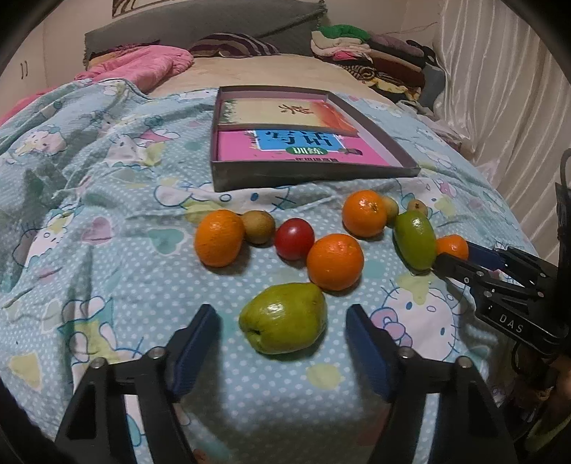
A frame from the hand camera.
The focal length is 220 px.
The surface at (288, 306) lies at roughly 10 centimeters from the camera.
As for the surface at (329, 314) and the surface at (256, 152), the farther away is the surface at (256, 152).
The nearer to the camera, of the surface at (191, 413) and the surface at (227, 131), is the surface at (191, 413).
From where the picture was taken, the surface at (307, 384) is about 10 centimeters away.
In camera coordinates, the surface at (250, 401) has a depth of 9 centimeters.
